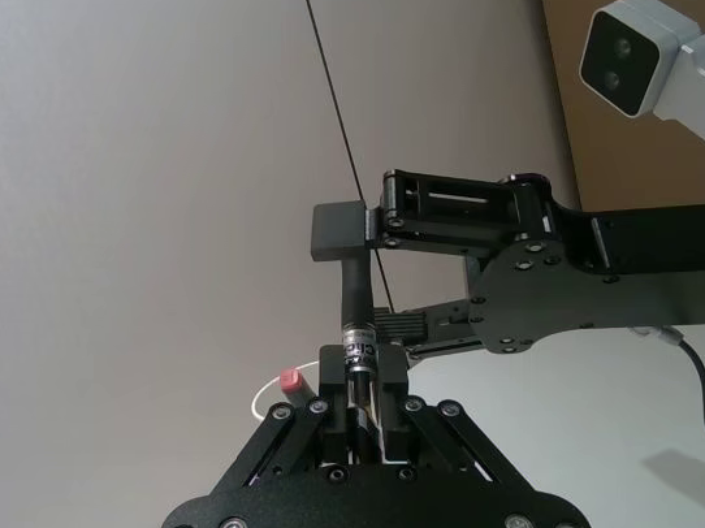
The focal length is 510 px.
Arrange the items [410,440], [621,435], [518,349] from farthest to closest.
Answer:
[621,435]
[518,349]
[410,440]

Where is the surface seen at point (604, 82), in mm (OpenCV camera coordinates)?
(124, -89, 251)

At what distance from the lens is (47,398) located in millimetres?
374

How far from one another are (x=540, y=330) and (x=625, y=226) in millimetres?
52

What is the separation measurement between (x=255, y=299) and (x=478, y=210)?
1.180ft

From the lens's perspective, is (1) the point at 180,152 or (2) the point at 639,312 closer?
(2) the point at 639,312

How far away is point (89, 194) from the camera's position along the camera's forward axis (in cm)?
39.1

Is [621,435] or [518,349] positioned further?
[621,435]

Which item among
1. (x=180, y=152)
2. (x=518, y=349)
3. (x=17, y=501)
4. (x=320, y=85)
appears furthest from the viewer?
(x=320, y=85)

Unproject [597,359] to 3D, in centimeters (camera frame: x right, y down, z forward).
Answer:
(24.7, 9.6, 52.0)

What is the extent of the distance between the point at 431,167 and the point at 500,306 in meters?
0.484

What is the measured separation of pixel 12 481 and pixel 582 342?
0.537 metres

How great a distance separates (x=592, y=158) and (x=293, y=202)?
19.71 inches

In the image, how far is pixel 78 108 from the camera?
1.263ft

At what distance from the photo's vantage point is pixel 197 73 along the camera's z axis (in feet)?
1.467

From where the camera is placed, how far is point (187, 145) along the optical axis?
44.2 cm

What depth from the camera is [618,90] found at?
0.803 ft

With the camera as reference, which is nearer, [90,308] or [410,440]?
[410,440]

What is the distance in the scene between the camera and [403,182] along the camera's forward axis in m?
0.153

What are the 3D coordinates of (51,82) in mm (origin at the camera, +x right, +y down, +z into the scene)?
(-226, -136, 373)

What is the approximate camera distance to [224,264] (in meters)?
0.465

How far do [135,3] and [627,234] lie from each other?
0.418 meters

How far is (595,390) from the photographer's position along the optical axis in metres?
0.467
